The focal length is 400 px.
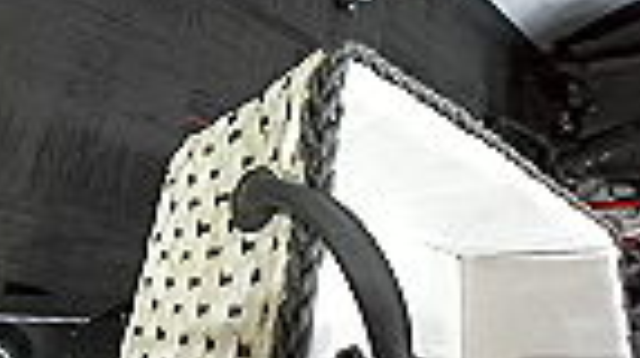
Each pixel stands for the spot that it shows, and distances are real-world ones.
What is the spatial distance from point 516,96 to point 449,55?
2.038ft

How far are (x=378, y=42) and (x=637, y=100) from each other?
0.878 metres

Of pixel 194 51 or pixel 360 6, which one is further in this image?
pixel 360 6

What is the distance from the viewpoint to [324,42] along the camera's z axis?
48.79 inches

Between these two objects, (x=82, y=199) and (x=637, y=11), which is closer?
(x=82, y=199)

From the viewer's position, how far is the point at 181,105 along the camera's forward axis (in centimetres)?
89.8

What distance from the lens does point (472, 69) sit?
185.4cm

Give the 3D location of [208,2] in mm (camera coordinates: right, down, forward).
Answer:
(-276, -435, 987)

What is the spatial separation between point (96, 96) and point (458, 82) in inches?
56.75

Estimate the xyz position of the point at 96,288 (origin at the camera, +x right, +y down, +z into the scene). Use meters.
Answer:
(-0.425, 0.208, 0.727)

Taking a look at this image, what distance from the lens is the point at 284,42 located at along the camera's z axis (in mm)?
1136

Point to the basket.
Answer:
(427,199)

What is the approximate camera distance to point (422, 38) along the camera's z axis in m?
1.615

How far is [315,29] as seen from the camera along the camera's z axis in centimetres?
122.8

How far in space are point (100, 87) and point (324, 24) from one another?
0.714 metres

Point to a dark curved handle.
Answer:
[328, 234]

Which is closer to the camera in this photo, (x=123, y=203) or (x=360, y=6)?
(x=123, y=203)

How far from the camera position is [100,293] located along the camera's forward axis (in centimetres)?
73.0

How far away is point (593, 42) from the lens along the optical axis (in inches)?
63.18
